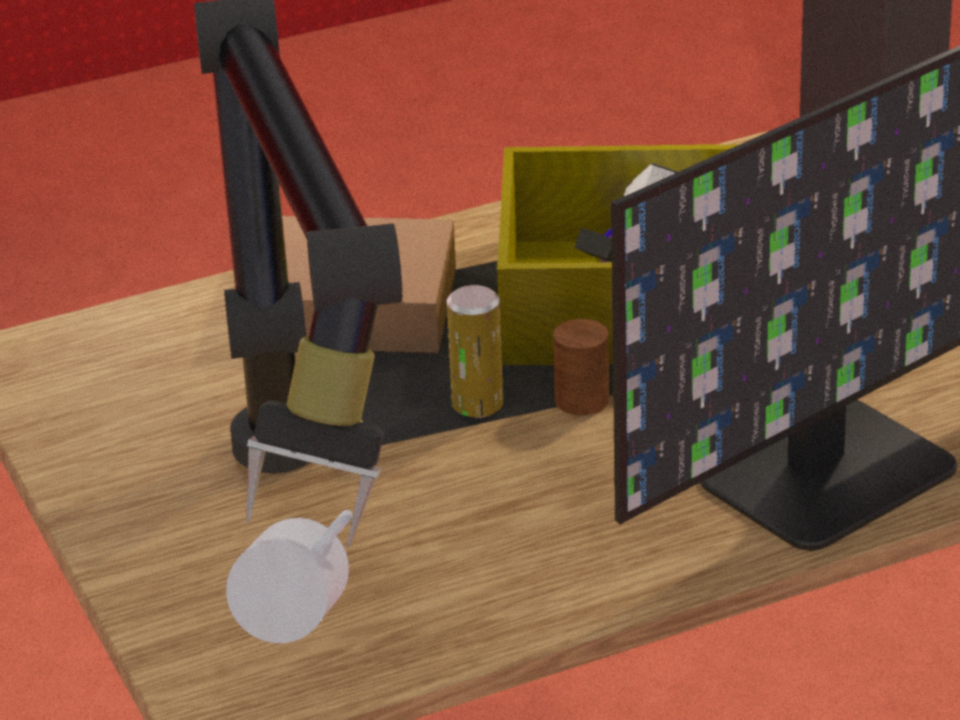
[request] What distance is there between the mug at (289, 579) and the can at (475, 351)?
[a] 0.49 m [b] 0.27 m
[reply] a
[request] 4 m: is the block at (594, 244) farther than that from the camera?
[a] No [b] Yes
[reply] a
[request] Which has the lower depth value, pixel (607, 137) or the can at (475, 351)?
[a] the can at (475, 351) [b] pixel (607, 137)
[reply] a
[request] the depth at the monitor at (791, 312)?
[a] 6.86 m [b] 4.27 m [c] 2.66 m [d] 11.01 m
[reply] c
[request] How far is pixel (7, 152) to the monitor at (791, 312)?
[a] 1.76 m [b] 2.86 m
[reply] b
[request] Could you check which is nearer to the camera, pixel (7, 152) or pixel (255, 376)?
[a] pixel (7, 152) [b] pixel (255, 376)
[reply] b
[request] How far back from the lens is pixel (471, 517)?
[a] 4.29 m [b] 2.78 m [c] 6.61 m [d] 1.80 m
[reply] b
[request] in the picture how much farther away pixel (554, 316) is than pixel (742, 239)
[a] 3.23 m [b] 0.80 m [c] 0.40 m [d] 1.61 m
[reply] c
